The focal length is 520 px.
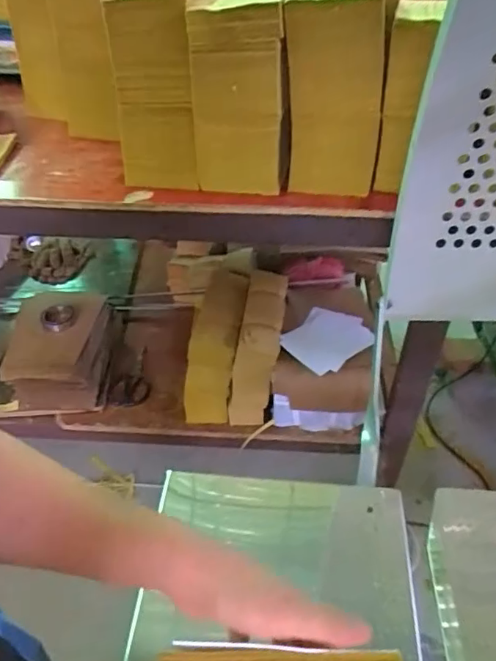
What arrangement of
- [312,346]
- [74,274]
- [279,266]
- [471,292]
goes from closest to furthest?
[471,292] < [312,346] < [279,266] < [74,274]

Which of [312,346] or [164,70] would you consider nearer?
[164,70]

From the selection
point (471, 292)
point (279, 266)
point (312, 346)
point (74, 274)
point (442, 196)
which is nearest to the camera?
point (442, 196)

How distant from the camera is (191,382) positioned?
3.480ft

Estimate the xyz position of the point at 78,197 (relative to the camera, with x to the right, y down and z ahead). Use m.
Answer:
(-0.252, -0.197, 0.785)

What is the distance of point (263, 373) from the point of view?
3.306 feet

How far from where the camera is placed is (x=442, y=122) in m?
0.511

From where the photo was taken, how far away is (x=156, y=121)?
76.8 centimetres

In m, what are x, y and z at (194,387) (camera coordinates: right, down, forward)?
(-0.111, 0.118, 1.063)

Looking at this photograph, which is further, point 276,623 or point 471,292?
point 471,292

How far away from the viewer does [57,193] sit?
2.576ft

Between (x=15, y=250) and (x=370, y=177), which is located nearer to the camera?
(x=370, y=177)

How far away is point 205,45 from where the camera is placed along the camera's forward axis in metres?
0.687

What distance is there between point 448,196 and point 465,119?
8.3cm

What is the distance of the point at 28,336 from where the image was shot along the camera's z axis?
3.706 feet

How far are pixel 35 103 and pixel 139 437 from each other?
0.741 m

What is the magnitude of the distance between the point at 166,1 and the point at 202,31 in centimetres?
6.0

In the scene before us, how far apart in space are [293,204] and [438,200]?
0.244 metres

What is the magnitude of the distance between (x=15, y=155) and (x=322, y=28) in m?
0.522

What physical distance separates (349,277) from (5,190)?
2.313ft

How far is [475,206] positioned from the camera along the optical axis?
0.579 m

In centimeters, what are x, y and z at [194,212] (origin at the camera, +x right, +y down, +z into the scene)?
(-7.9, -17.2, 77.3)

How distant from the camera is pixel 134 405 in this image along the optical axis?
1150mm
